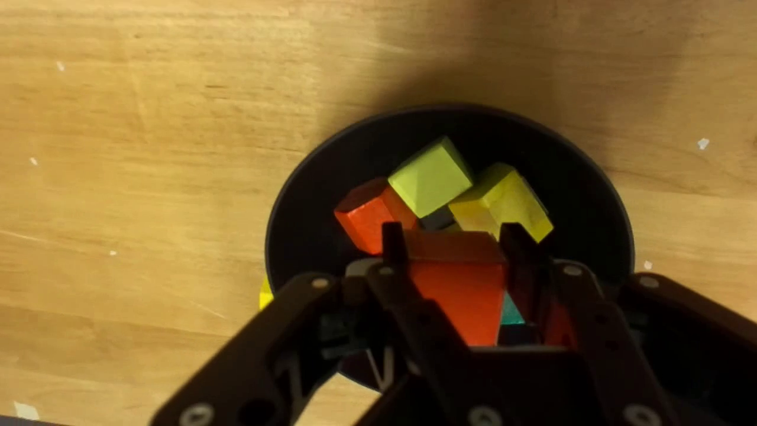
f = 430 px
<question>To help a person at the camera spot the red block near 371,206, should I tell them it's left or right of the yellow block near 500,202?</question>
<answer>left</answer>
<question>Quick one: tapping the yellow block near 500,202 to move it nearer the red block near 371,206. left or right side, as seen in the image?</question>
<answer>right</answer>
